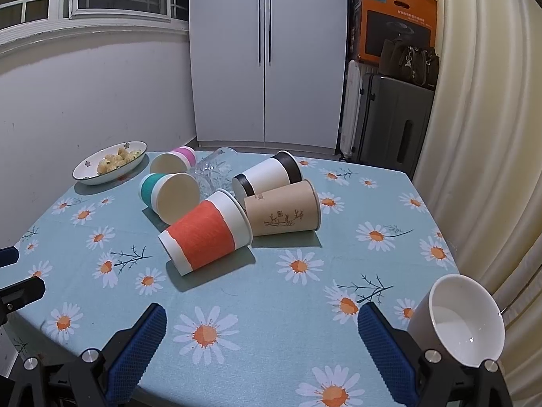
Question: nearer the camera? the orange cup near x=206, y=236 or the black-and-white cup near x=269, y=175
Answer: orange cup

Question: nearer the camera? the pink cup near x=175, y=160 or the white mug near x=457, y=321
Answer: white mug

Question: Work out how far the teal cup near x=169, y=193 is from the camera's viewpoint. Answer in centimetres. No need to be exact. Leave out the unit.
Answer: 31

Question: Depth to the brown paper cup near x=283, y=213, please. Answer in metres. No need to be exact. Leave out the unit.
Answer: 0.29

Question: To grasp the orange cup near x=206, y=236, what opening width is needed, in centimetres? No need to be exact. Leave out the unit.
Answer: 6

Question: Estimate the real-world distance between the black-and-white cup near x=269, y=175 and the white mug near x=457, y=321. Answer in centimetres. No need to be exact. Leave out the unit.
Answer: 31

